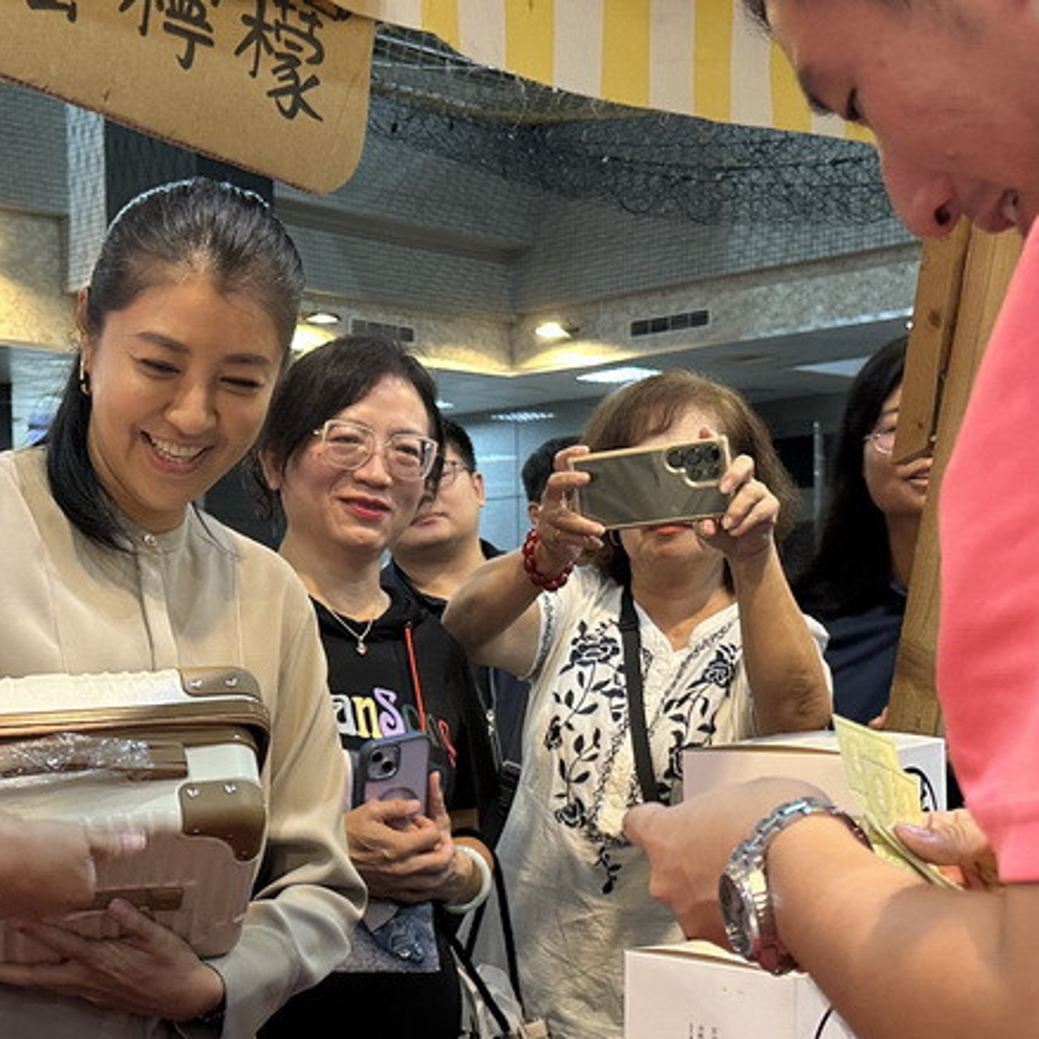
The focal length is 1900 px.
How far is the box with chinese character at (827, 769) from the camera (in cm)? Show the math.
Edges: (682, 766), (947, 773)
True span ≈ 24.4 cm
Span in pixels = √((947 - 682)² + (773 - 766)²) = 265 px
Distance = focal length × true span / span in pixels = 1900 × 24.4 / 265 = 174.9 cm
